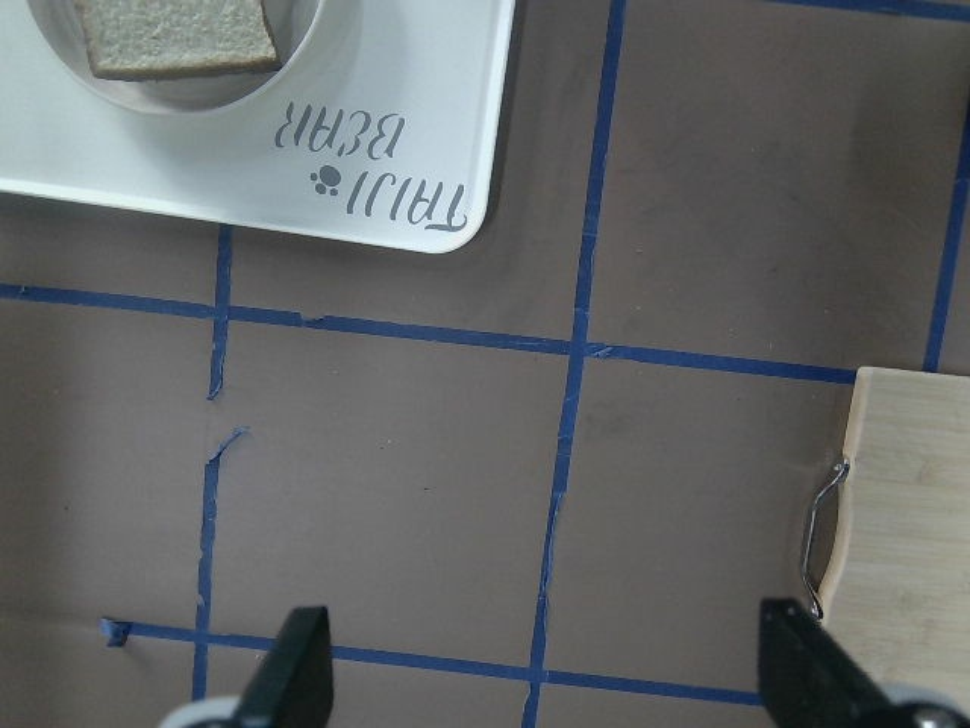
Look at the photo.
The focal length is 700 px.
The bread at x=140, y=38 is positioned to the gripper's left.
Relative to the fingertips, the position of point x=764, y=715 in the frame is lower.
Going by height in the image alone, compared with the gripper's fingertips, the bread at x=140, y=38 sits higher.
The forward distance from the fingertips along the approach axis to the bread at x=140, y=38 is 29 cm.
